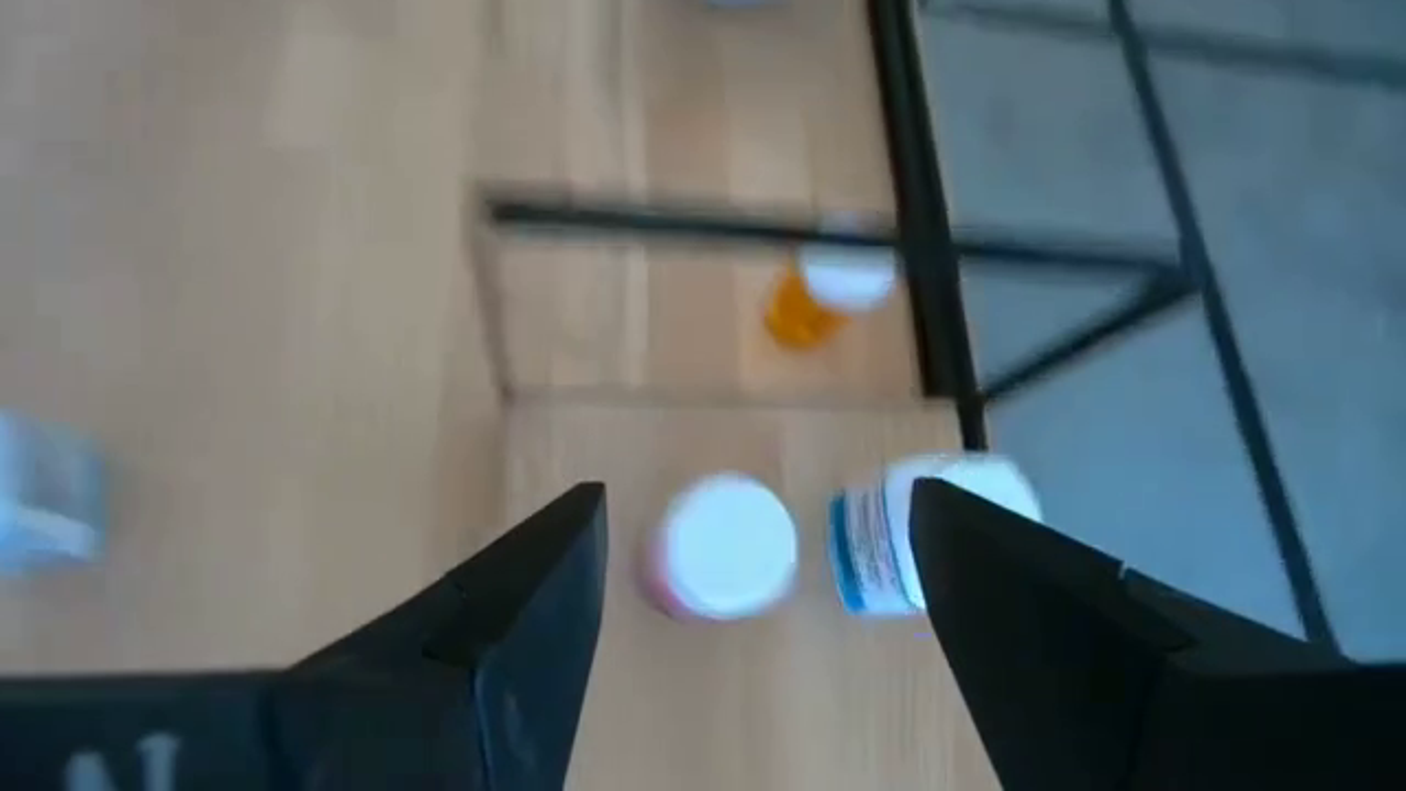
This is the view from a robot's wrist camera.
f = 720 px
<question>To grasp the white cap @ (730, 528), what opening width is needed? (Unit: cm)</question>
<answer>~3.6cm</answer>
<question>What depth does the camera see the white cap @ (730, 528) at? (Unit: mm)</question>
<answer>~194mm</answer>
